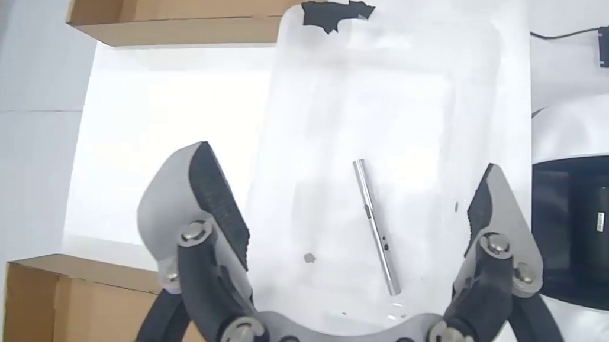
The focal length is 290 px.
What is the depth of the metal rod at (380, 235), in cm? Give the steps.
Real span ~ 15.5 cm
Endpoints: (358, 159), (397, 294)
Span in pixels = sqrt((397 - 358)**2 + (294 - 159)**2) = 141 px
Depth = focal length * real span / span in pixels = 290 * 15.5 / 141 = 31.9 cm
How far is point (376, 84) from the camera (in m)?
0.342
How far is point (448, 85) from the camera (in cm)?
32.8
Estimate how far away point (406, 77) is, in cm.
33.8
